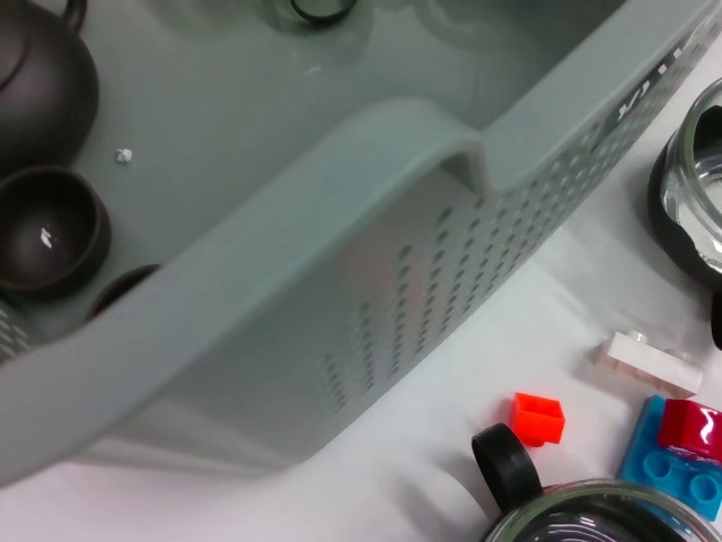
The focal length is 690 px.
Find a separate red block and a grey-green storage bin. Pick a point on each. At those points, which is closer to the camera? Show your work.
Separate red block: pixel (537, 417), depth ≈ 23.3 cm
Grey-green storage bin: pixel (410, 213), depth ≈ 10.6 cm
Compare the depths: 10.6 < 23.3
Closer: grey-green storage bin
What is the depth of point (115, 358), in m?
0.061
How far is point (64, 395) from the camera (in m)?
0.061
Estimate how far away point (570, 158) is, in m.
0.167
